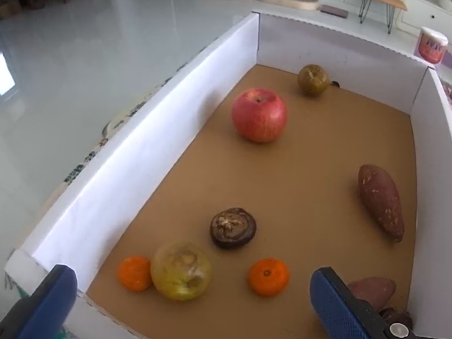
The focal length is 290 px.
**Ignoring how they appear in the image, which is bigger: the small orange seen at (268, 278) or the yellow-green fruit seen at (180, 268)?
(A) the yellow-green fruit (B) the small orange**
A

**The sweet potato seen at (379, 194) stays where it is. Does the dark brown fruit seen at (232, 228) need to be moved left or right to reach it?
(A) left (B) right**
B

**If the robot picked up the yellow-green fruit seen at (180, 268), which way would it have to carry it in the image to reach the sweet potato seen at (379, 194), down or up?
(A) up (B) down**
A

